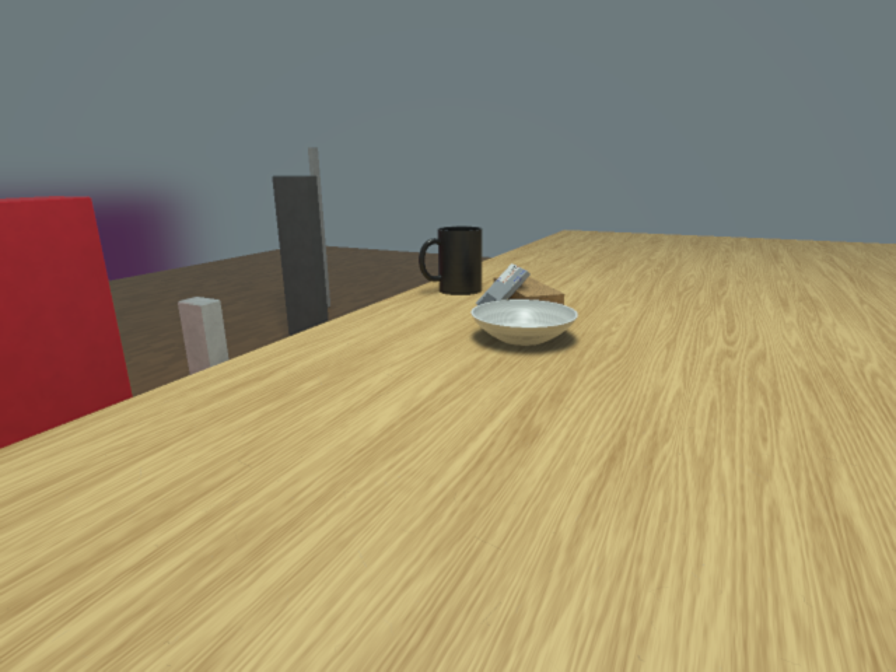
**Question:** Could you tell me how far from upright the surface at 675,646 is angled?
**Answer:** approx. 90°

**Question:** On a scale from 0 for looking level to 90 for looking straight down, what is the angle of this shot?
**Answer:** approx. 18°

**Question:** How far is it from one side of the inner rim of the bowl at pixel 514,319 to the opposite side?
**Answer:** approx. 12 cm

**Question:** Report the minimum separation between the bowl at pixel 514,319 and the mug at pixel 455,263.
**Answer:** approx. 17 cm

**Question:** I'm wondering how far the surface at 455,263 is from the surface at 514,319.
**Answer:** approx. 20 cm

